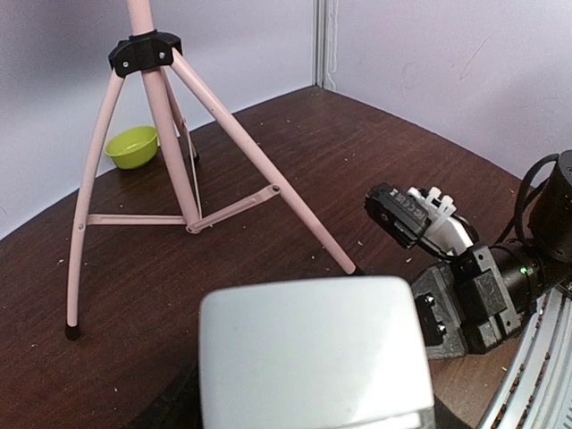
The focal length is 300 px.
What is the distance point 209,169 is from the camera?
1.678 ft

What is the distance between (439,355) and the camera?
166 millimetres

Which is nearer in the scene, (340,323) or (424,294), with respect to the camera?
(340,323)

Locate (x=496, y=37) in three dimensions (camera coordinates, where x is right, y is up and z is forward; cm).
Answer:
(41.3, 38.0, 43.6)

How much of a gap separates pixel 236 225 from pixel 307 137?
26.7 cm

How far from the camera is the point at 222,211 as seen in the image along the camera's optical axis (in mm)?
307

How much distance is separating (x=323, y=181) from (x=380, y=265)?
0.179 meters

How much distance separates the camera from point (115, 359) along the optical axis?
272 millimetres

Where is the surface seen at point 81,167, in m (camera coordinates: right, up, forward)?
(-0.426, 0.113, 0.497)

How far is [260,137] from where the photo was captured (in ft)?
1.929

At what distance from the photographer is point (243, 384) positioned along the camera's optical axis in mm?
50

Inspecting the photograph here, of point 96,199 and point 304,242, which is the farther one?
point 96,199

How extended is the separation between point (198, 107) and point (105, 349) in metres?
0.536

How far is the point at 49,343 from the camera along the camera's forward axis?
273mm

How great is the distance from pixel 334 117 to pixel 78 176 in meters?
0.569

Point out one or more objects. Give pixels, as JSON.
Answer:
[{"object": "small lime-green bowl", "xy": [132, 146]}]

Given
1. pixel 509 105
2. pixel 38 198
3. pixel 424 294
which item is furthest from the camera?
pixel 509 105

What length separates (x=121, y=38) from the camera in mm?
428
